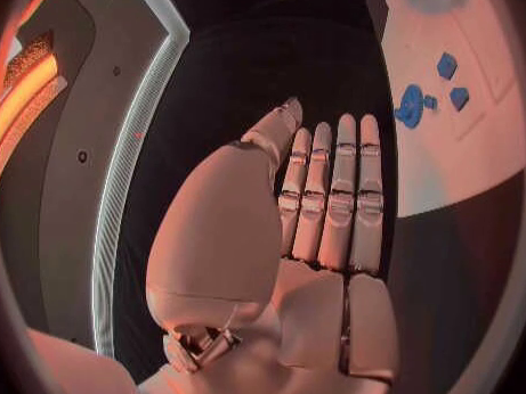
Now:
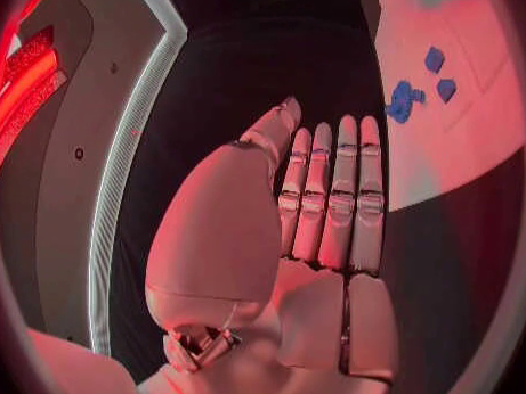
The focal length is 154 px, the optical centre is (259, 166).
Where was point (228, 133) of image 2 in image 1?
[230, 134]
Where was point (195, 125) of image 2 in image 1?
[198, 128]
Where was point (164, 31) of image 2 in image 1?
[167, 33]
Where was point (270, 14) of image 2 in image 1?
[273, 15]
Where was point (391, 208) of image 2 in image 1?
[400, 215]
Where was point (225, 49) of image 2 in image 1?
[228, 51]
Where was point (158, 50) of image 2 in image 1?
[160, 52]
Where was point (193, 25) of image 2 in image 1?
[195, 27]
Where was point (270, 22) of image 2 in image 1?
[273, 23]
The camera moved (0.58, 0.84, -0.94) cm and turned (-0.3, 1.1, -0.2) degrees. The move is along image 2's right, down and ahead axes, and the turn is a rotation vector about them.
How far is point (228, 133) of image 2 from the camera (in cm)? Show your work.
Match in image 1: (230, 134)
Lens distortion: too large to triangulate
Estimated depth ~ 85.7 cm
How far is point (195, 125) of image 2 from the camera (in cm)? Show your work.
Match in image 1: (198, 128)
Lens distortion: too large to triangulate
Estimated depth ~ 95.2 cm
